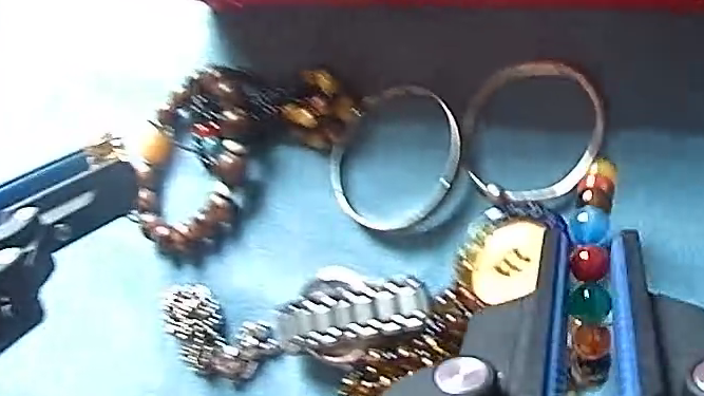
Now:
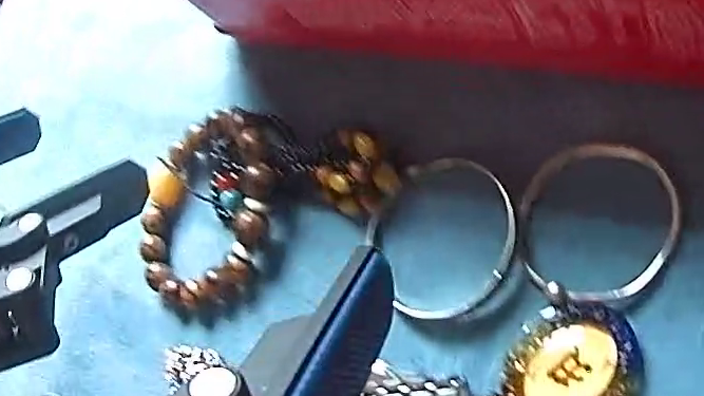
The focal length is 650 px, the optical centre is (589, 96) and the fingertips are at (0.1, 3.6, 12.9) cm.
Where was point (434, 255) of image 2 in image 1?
[390, 174]
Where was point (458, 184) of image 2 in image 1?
[409, 109]
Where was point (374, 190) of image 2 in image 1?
[336, 122]
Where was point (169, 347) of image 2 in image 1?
[165, 289]
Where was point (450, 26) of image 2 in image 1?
out of view
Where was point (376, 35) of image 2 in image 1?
out of view
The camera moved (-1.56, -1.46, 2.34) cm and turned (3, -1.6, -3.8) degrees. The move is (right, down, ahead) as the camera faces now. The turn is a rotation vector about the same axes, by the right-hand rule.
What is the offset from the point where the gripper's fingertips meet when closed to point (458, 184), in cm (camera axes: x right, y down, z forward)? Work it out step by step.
Same point in image 1: (409, 109)
Lens distortion: small
With the camera's turn undone = (409, 109) rotated by (-3, 1.6, 3.8) degrees = (426, 132)
Shift in y = 132 - 184 = -52 px
Pixels from centre = 132 - 96 = 36 px
Depth = (focal length · move down - pixels from centre · move ahead) / shift = (650 · (-1.46) - 36 · 2.34) / (-52) = (-949 - 84.24) / (-52) = -1033.24 / (-52) = 19.9 cm
Right of the camera = (x - centre x) · depth / focal length = (458 - 589) · 19.9 / 650 = -4.0 cm
Down from the camera = (y - centre y) · depth / focal length = (184 - 96) · 19.9 / 650 = 2.7 cm
Offset = (right, down, depth) - fingertips = (-4.0, 2.7, 19.9) - (0.1, 3.6, 12.9) = (-4.1, -0.9, 7.0) cm
Between the fingers? no
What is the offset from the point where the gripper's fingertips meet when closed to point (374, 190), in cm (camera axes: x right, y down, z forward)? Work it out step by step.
Same point in image 1: (336, 122)
Lens distortion: too large to triangulate
Estimated depth ≈ 18.8 cm
Right of the camera ≈ -6.5 cm
Down from the camera ≈ 2.9 cm
Offset = (right, down, depth) - fingertips = (-6.5, 2.9, 18.8) - (0.1, 3.6, 12.9) = (-6.6, -0.7, 5.9) cm
Between the fingers? no
